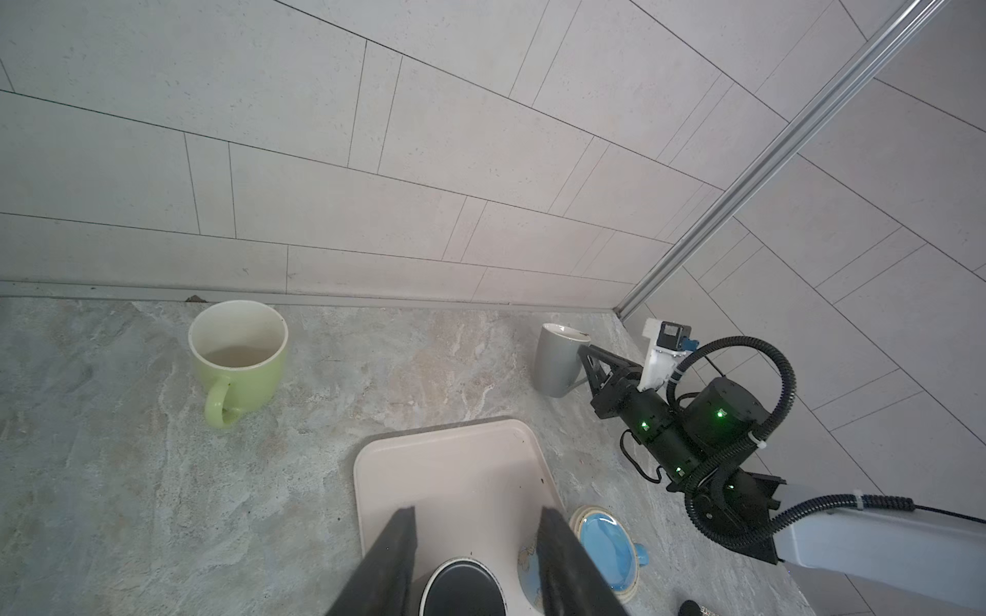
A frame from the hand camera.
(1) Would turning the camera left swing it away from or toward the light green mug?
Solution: Toward
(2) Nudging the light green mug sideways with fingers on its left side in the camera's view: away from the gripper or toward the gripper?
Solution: Toward the gripper
